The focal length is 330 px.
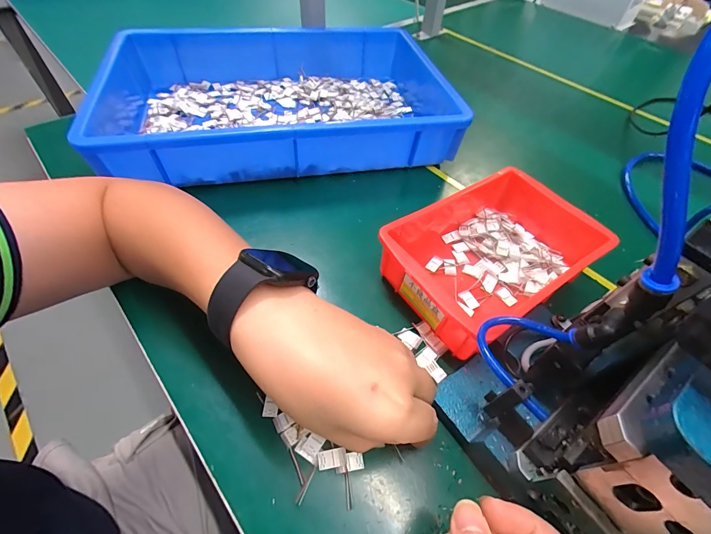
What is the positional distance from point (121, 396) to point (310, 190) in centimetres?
91.7

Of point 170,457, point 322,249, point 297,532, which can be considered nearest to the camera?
point 297,532

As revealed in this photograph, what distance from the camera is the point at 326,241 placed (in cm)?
36.8

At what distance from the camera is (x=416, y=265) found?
0.289 meters

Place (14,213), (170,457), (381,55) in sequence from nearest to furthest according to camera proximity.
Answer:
(14,213) → (170,457) → (381,55)

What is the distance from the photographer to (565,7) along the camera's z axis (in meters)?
0.924

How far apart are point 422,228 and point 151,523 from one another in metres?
0.450

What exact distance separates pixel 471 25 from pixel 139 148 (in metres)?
1.279

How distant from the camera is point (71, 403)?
35.94 inches

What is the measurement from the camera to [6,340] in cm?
89.1

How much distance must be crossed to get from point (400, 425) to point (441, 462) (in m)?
0.095

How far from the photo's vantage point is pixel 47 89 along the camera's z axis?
3.060 ft

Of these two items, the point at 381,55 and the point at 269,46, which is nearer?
the point at 269,46

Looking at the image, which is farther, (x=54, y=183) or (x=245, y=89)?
(x=245, y=89)

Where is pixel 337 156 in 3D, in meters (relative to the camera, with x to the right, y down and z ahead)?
(-0.022, -0.134, 0.407)

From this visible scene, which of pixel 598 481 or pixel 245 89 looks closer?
pixel 598 481

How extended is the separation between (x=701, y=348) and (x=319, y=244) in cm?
30.2

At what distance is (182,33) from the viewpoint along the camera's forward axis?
0.458 meters

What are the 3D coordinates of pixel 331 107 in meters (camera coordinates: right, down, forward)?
(-0.037, -0.247, 0.518)

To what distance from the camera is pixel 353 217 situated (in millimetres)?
392

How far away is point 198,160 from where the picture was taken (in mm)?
361

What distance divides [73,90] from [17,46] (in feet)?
0.419

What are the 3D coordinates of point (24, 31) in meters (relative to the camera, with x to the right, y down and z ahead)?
(-0.771, -0.548, 0.779)
